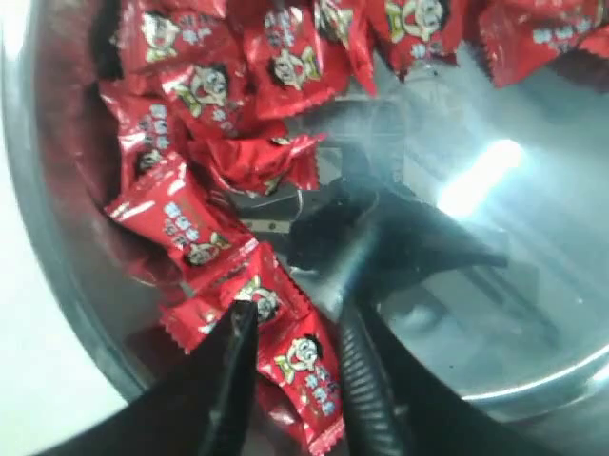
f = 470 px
How much distance lies between the spot at (106, 21) and the spot at (203, 135), point to point? (Unit: mm) Reply in plain English.

They're about 46 millimetres apart.

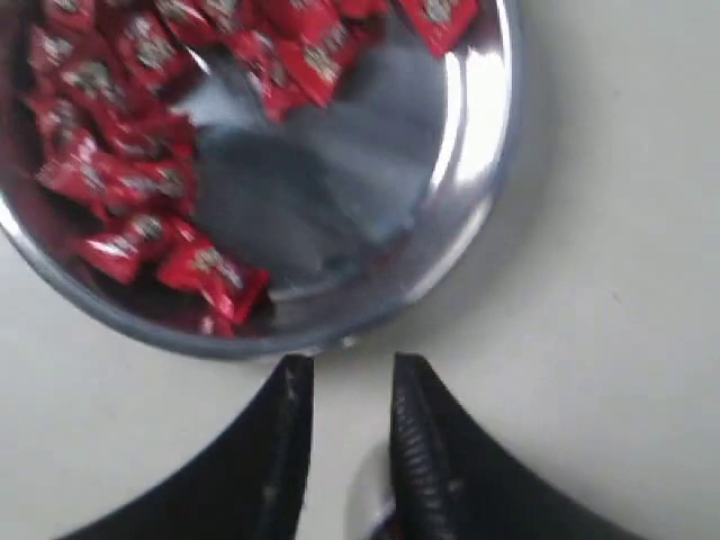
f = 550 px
How much distance lies between the spot at (290, 489) and the spot at (559, 486), point to point? (Unit: mm) Reply in plain English.

They're about 206 millimetres apart.

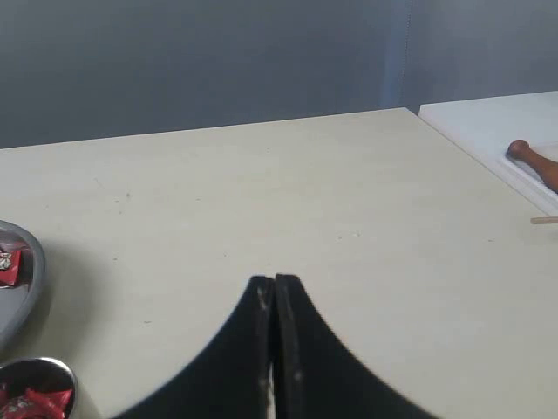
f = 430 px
How much distance lies between the spot at (312, 79) and the spot at (190, 25), point to point? (Unit: mm) Reply in plain English.

They're about 274 millimetres apart.

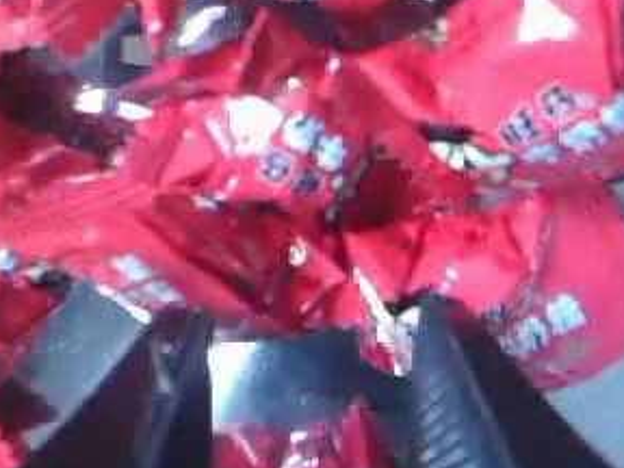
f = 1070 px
How much distance lies between the spot at (443, 76) and the spot at (187, 126), point to point? (Unit: mm) Reply in plain English.

They're about 29 millimetres apart.

